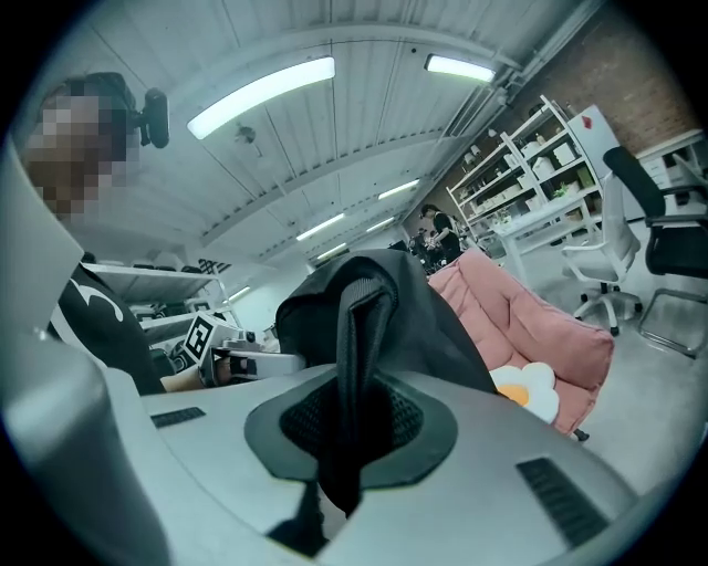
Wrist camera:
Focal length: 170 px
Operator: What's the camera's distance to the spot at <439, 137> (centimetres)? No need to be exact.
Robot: The spot at <439, 137> sits about 261 cm away.
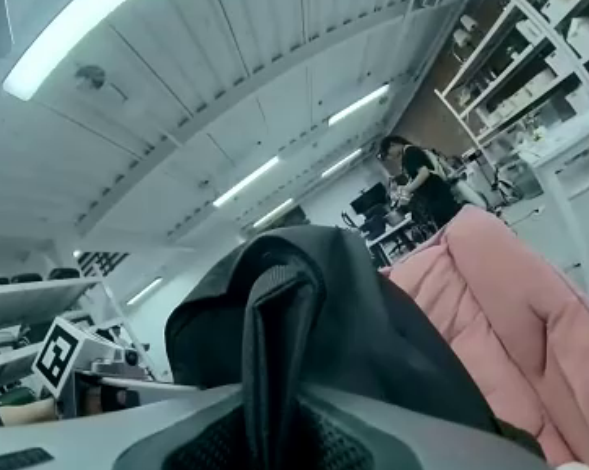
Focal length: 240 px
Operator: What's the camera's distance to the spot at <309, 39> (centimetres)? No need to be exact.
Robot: The spot at <309, 39> sits about 249 cm away.
